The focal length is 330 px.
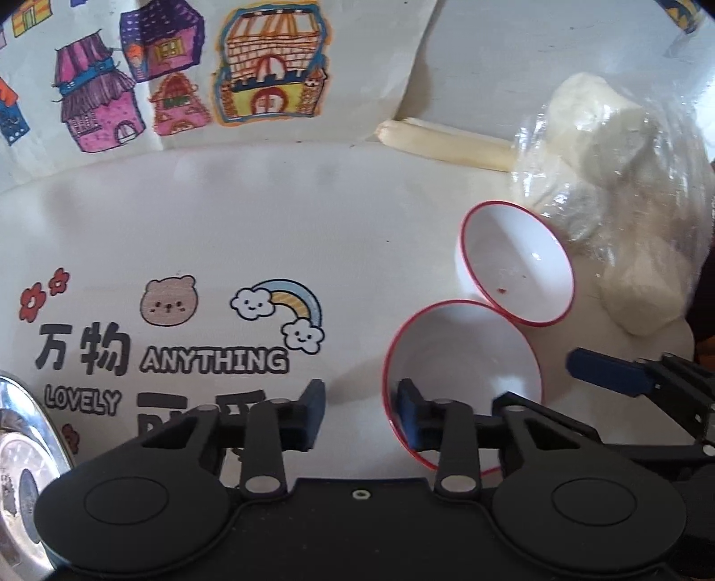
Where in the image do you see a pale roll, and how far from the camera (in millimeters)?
(447,143), 240 millimeters

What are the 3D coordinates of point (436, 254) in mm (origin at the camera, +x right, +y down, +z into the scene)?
(51, -37, 221)

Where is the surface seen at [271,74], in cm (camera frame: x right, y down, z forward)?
(-6.2, -16.4, 18.6)

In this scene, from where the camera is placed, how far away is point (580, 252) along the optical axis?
0.777ft

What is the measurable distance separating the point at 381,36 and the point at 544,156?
139 mm

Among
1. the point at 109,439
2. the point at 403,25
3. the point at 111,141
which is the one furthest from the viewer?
the point at 111,141

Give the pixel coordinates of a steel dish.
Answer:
(22,469)

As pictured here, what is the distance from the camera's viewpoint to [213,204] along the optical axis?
20.7cm

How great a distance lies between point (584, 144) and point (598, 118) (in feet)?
0.07

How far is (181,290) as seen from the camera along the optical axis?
18.1 centimetres

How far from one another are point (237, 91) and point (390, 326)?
0.648ft

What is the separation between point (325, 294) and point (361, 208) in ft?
0.23

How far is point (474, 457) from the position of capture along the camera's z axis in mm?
69

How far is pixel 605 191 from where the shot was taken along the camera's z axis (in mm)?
176

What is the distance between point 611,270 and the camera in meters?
0.21

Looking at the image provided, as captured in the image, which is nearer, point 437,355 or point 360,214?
point 437,355

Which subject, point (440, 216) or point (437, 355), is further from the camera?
point (440, 216)

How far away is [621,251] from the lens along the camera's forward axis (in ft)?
0.64

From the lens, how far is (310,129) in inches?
9.15
